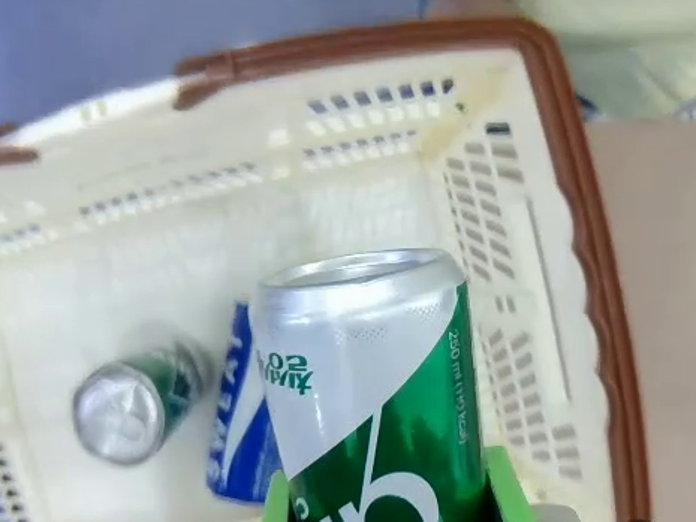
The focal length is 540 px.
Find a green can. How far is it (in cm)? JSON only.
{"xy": [361, 335], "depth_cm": 10.5}
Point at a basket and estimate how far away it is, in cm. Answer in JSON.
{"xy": [467, 160], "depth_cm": 31.5}
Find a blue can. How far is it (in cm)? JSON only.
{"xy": [244, 455], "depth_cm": 34.1}
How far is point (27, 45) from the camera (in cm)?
51.1
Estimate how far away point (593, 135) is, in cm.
42.2
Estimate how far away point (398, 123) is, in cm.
30.5
